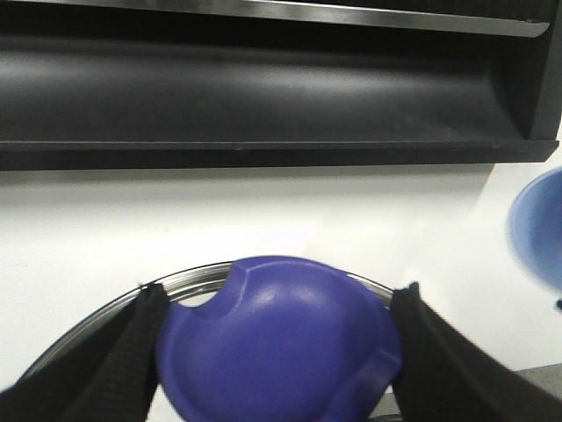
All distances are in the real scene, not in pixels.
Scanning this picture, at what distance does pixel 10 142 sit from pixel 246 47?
0.199m

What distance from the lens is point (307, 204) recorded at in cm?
45.3

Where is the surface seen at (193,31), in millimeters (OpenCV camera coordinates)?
(-74, -136, 365)

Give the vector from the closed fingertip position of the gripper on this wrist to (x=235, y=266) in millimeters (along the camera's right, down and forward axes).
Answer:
(-12, -13, 2)

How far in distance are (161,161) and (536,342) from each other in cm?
54.5

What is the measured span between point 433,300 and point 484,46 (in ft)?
0.947

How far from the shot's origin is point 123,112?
34.4 cm

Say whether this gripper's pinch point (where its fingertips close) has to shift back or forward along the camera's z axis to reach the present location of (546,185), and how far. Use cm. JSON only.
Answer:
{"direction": "forward", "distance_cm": 13.1}

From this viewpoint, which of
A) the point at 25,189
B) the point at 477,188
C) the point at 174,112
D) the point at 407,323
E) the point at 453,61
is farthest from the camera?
the point at 477,188

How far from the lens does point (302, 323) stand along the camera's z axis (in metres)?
0.110

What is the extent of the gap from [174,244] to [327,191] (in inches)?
6.53

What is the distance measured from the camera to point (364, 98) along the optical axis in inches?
15.87

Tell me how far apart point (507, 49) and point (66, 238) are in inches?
18.01

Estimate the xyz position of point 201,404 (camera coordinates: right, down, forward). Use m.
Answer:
(-0.017, 0.046, 0.095)

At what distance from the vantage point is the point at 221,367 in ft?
0.332

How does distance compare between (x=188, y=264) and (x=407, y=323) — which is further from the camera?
(x=188, y=264)

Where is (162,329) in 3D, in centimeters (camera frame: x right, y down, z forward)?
(-2.4, 2.7, 8.8)

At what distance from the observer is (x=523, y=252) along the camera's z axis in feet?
0.835

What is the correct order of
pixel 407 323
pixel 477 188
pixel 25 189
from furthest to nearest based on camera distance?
pixel 477 188
pixel 25 189
pixel 407 323

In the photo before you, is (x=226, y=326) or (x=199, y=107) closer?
(x=226, y=326)

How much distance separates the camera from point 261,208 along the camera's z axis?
17.38 inches

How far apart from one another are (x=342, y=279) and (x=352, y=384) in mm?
26

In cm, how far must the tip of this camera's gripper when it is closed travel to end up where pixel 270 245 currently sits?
33.8

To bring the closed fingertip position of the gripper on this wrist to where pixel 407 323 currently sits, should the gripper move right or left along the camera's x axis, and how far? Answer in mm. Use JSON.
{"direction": "right", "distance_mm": 27}

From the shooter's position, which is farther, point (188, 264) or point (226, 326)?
point (188, 264)

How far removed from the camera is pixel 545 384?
0.566m

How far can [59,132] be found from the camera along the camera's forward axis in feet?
1.078
